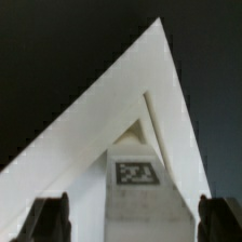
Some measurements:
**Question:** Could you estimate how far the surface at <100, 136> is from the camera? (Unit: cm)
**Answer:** 11.3 cm

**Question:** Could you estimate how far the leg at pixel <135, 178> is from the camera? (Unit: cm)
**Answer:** 7.1 cm

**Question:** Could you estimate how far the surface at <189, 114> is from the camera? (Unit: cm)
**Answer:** 14.5 cm

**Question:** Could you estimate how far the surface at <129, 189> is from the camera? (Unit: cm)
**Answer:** 6.4 cm

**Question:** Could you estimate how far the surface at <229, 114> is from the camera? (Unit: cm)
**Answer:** 14.7 cm

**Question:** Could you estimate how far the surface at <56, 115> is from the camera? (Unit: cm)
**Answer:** 13.8 cm

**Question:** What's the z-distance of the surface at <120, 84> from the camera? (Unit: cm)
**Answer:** 11.1 cm

